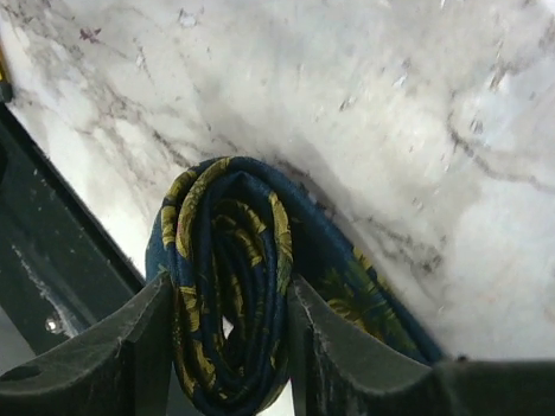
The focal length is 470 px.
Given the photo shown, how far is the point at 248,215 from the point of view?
152 millimetres

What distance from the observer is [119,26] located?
0.636 ft

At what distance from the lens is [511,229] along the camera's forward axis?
0.13m

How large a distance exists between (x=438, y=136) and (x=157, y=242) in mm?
93

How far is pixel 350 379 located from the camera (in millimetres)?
64

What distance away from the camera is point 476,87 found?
13.0cm

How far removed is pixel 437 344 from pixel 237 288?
68 millimetres

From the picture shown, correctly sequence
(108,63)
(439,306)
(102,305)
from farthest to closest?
(102,305) → (108,63) → (439,306)

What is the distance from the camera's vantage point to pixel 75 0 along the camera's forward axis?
0.20 meters

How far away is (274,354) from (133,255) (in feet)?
0.39

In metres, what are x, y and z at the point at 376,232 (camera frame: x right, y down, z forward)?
(0.033, 0.008, 0.156)

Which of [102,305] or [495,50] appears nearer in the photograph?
[495,50]

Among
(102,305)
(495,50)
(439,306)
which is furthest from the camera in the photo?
(102,305)

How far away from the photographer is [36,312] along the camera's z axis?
0.29 metres

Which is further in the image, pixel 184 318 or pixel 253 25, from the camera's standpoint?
pixel 253 25

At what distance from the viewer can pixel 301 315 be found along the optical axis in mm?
107

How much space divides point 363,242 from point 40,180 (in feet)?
0.63

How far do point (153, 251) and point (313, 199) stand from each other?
58 millimetres

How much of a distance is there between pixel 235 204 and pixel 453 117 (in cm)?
7.1

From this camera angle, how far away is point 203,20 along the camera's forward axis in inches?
6.72

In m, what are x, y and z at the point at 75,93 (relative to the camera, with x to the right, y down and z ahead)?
(-0.097, -0.055, 0.219)

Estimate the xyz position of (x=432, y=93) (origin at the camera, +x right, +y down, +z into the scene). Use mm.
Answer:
(44, -33, 136)

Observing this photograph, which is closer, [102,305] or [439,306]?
[439,306]
